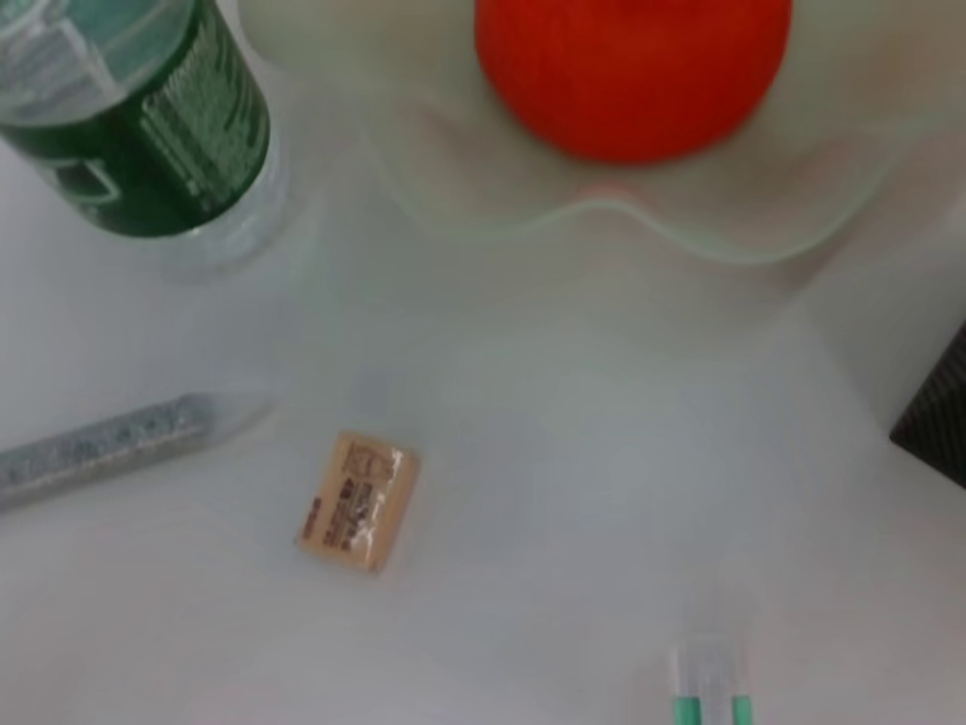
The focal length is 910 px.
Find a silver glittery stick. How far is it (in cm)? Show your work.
Location: (129, 444)
Opposite edges: (122, 414), (139, 469)
Size in the image = √((139 − 122)² + (469 − 414)²) = 58 px
Real size ≈ 1.6 cm
Distance from the camera = focal length × real size / size in the image = 910 × 1.6 / 58 = 25.1 cm
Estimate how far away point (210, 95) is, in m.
0.213
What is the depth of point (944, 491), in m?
0.236
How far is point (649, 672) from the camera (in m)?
0.227
